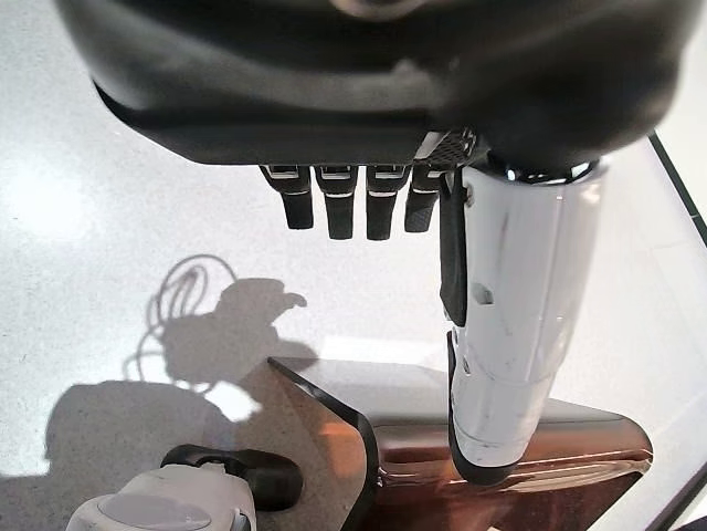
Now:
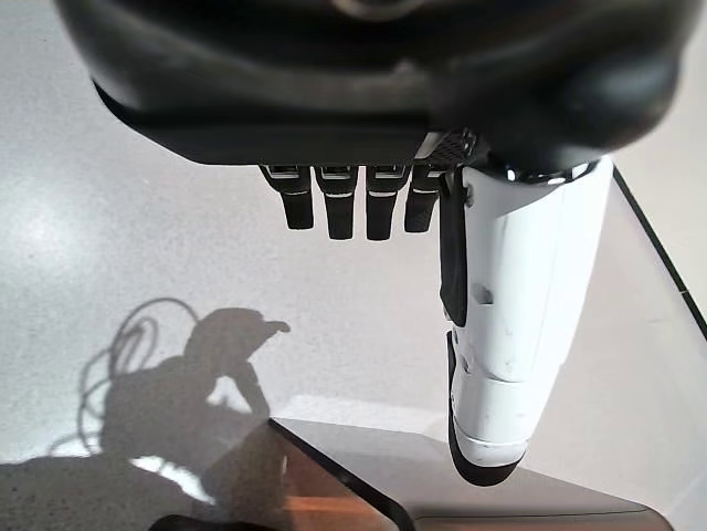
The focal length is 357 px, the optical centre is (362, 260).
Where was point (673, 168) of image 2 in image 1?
[690, 82]
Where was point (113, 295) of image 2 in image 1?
[102, 252]
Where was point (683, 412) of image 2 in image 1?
[686, 334]
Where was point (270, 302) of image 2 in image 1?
[260, 249]
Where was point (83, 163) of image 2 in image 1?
[53, 119]
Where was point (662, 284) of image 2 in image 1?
[672, 209]
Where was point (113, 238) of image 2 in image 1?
[94, 195]
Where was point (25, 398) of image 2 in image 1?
[33, 352]
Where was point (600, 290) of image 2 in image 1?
[605, 218]
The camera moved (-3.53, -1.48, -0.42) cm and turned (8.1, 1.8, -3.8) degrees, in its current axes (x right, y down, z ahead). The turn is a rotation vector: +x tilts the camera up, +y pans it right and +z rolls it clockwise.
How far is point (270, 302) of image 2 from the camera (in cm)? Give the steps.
Match in image 1: (260, 249)
Lens distortion: small
Corrected for the turn = (260, 249) rotated by (-8.1, -1.8, 3.8) degrees = (247, 293)
Parallax in x = 247 - 270 = -23 px
Pixels from centre = 247 - 362 = -115 px
Depth = (focal length * move right - pixels from centre * move ahead) / parallax = (357 * (-3.53) - (-115) * (-0.42)) / (-23) = (-1260.21 - 48.3) / (-23) = -1308.51 / (-23) = 56.9 cm
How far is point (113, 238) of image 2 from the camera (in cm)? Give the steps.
Match in image 1: (94, 195)
Lens distortion: small
Corrected for the turn = (94, 195) rotated by (-8.1, -1.8, 3.8) degrees = (85, 227)
Parallax in x = 85 - 113 = -28 px
Pixels from centre = 85 - 362 = -277 px
Depth = (focal length * move right - pixels from centre * move ahead) / parallax = (357 * (-3.53) - (-277) * (-0.42)) / (-28) = (-1260.21 - 116.34) / (-28) = -1376.55 / (-28) = 49.2 cm
